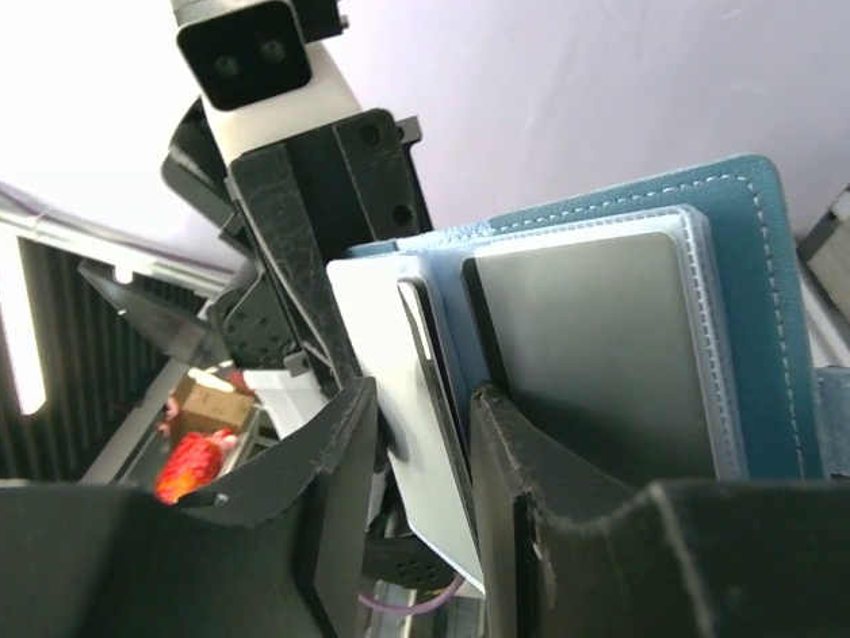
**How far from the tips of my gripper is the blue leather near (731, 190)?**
about 85 mm

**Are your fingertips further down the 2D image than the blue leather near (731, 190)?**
yes

